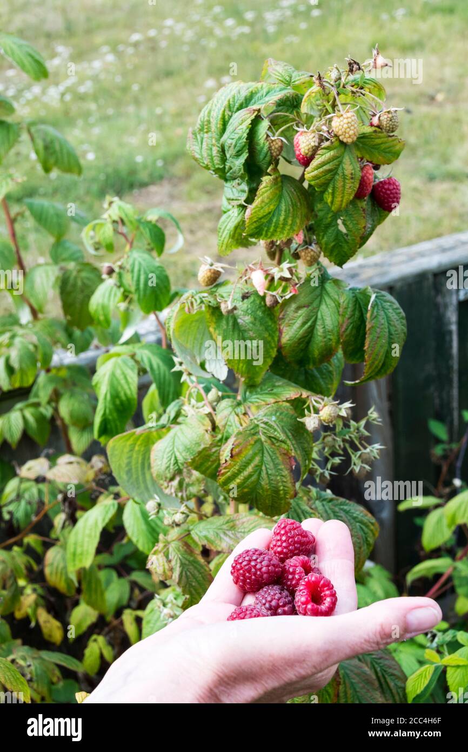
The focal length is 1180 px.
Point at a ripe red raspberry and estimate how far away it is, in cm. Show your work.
Position in the image: (255, 569)
Endpoints: (231, 576), (280, 562)
Size in the image = √((280 - 231)² + (576 - 562)²) = 51 px
Real size ≈ 2.4 cm
Depth = focal length · real size / size in the image = 1180 · 2.4 / 51 = 55.5 cm
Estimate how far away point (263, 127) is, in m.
0.56
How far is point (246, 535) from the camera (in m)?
0.60
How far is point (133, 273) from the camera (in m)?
0.68
